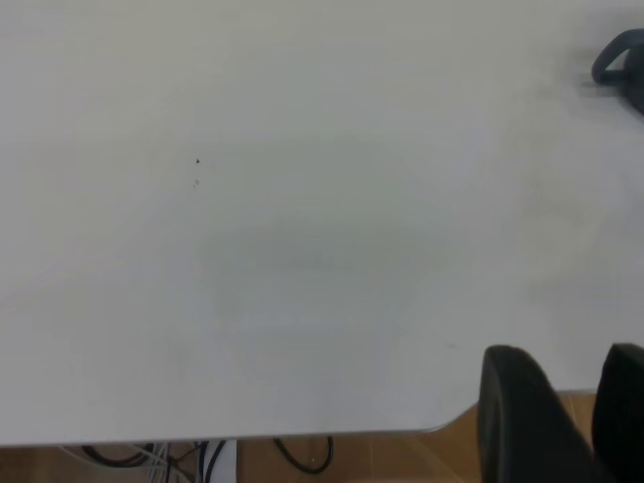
Q: is pixel <196, 326> behind pixel <244, 109> depth-wise
(yes/no)
A: no
Q: pixel <31, 210> further from lens than pixel <195, 426>
(yes/no)
A: yes
Q: Distance of pixel <442, 321> from camera < 20 centimeters? (yes/no)
A: no
Q: Nearer to camera: pixel <282, 178>, or pixel <437, 423>?
A: pixel <437, 423>
Q: Please compute the straight-line distance between pixel <282, 178> and pixel <442, 321>.
A: 18.3 centimeters
